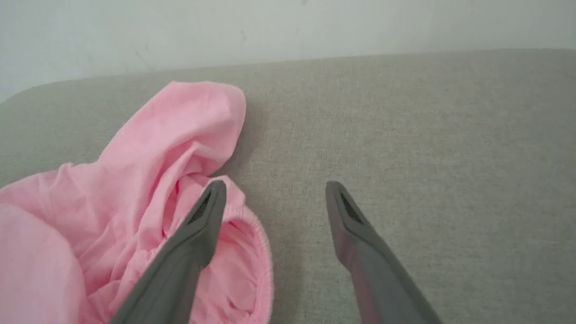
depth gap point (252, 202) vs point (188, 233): 135 mm.
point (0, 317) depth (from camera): 150 mm.
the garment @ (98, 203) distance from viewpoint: 201 mm.
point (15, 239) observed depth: 179 mm.
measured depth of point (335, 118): 272 mm.
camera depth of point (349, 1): 432 mm.
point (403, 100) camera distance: 284 mm.
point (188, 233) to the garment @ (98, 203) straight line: 173 mm.
